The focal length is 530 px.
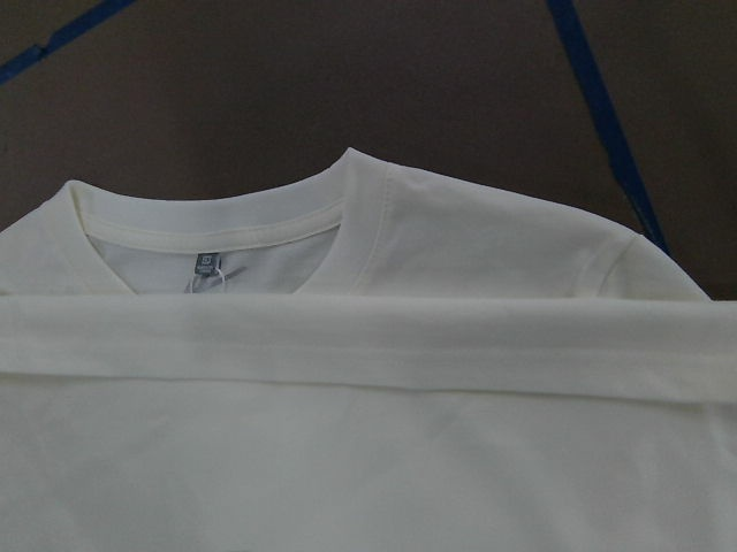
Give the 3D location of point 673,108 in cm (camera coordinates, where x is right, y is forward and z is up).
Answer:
(13.3, 23.2, 7.3)

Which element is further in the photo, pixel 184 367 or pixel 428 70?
pixel 184 367

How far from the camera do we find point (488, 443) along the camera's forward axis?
25.3 centimetres

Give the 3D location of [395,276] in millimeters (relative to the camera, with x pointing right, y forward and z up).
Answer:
(13, 264, -1)

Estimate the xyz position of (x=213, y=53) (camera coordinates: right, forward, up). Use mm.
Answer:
(-84, 285, 119)

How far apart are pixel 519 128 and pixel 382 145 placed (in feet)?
0.216

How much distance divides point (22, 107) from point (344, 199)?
0.212m

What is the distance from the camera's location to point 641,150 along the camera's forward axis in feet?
0.775

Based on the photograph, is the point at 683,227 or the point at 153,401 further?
the point at 153,401

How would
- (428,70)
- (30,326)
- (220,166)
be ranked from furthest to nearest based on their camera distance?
(30,326) > (220,166) > (428,70)

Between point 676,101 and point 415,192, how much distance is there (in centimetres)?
12.0

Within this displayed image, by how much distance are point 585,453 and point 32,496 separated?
32.2cm

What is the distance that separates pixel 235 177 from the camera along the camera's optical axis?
0.934 ft

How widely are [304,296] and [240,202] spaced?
6.0 centimetres

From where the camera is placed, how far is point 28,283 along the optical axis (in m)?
0.317

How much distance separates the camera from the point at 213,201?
28.1 cm

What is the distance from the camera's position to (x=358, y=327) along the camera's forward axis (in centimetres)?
25.9

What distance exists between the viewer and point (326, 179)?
0.264m

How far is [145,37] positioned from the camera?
29.5cm

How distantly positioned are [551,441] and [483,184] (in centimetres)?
12.4

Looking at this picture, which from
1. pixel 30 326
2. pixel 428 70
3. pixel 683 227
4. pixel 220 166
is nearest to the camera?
pixel 683 227

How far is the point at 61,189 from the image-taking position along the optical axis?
1.011 ft
